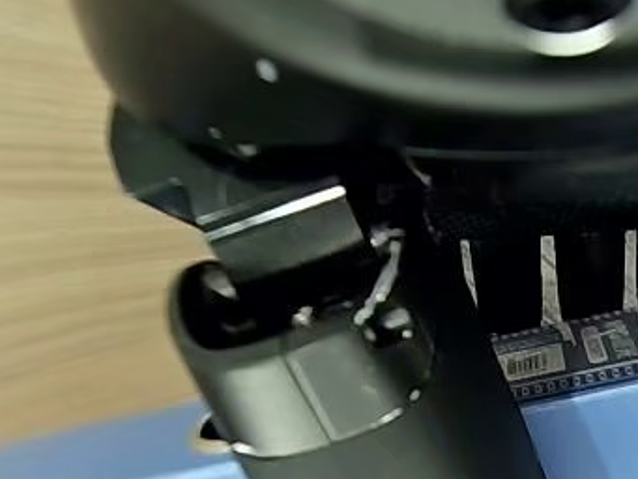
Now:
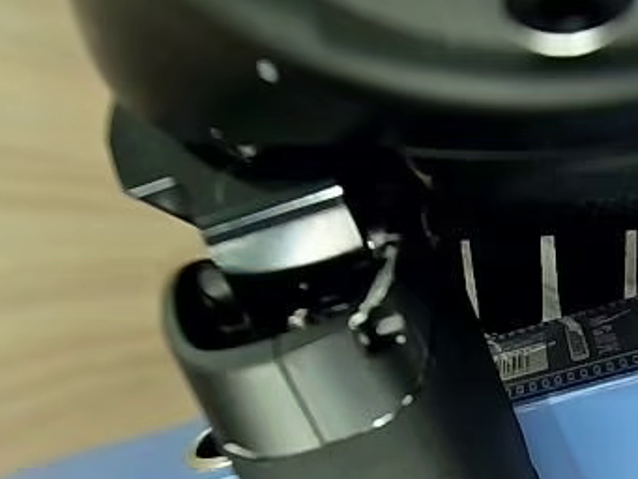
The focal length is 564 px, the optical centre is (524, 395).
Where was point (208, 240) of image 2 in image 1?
on the gripper
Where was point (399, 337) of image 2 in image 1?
on the gripper
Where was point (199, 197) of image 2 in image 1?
on the gripper
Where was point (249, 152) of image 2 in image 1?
on the gripper
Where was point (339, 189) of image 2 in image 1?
on the gripper
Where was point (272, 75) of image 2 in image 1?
on the gripper
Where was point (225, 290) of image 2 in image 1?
on the gripper
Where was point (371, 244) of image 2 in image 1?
on the gripper
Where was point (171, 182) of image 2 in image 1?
on the gripper
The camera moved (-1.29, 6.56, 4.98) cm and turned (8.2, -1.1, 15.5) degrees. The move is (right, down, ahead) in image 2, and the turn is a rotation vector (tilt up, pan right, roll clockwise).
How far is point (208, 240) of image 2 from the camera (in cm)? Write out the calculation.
Match in image 1: it moves with the camera, so can't triangulate
Estimated depth: about 5.5 cm
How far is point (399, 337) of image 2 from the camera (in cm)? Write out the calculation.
Match in image 1: it moves with the camera, so can't triangulate
Estimated depth: about 5.3 cm
